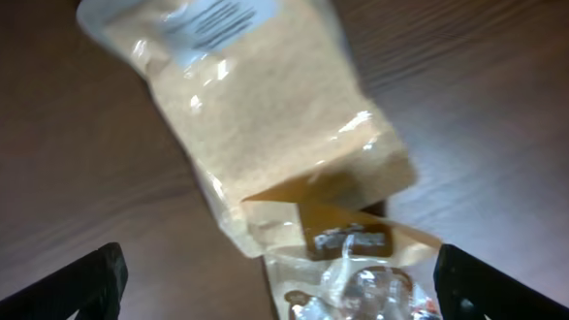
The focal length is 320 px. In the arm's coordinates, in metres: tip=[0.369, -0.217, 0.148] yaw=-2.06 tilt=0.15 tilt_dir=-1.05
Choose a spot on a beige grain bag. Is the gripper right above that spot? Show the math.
Beige grain bag: pixel (264, 97)
Spot straight below the gripper: (266, 138)
Offset right in the image ≈ -0.001 m
Offset up in the image ≈ 0.028 m
Image right, in the arm's axes = (cos(yaw), sin(yaw)) = (cos(-2.06), sin(-2.06)) = (-0.470, -0.883)
Image up, in the arm's axes = (-sin(yaw), cos(yaw)) = (0.883, -0.470)
Move = offset right × image right + offset up × image up = -0.001 × (-0.470, -0.883) + 0.028 × (0.883, -0.470) = (0.025, -0.012) m
Target = tip + move = (0.369, -0.217) + (0.025, -0.012) = (0.394, -0.229) m
Distance to move = √(0.025² + (-0.012)²) = 0.028 m
Lined up (within 0.02 m)? 0.028 ≥ 0.02, so no
